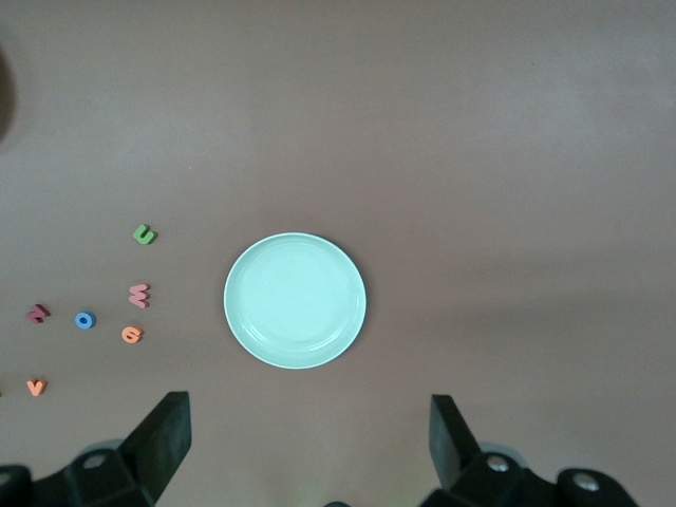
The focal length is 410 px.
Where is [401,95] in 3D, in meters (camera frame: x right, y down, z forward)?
(0.082, -0.213, 0.543)

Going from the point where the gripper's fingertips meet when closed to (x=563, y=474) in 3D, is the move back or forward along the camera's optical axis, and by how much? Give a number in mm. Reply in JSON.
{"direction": "back", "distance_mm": 64}

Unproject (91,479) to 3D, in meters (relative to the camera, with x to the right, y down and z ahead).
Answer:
(-0.061, 0.055, 0.099)

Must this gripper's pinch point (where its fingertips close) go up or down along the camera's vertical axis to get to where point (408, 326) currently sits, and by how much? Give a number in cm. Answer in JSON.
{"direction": "down", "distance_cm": 4.6}

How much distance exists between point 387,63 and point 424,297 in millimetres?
324

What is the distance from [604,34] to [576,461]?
2.049ft

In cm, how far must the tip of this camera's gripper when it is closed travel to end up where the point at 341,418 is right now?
50.7

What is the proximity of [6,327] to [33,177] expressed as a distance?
9.19 inches

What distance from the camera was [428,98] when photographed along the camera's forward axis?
54.3 cm

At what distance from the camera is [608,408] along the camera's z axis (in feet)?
2.04

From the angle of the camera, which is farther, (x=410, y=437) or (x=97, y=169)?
(x=410, y=437)

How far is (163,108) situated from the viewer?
55.0cm

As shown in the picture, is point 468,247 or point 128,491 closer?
point 128,491

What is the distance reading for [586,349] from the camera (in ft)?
1.99

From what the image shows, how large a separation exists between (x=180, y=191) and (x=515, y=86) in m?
0.48

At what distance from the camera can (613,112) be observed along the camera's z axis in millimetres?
544

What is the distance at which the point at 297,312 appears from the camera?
59.6cm

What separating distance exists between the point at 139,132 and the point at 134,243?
0.15 m

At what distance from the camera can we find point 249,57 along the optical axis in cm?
53.6

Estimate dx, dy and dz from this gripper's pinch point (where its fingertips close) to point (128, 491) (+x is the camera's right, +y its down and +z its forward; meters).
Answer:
(-0.038, -0.006, -0.072)

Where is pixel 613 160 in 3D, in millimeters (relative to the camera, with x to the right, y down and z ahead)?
(374, -131, 555)

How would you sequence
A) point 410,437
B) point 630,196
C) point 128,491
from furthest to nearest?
1. point 410,437
2. point 630,196
3. point 128,491

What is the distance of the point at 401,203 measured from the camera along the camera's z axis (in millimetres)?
570

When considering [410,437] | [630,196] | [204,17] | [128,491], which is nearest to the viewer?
[128,491]

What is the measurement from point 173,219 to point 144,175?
0.07 m

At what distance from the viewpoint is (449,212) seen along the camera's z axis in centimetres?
57.1

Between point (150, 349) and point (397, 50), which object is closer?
point (397, 50)
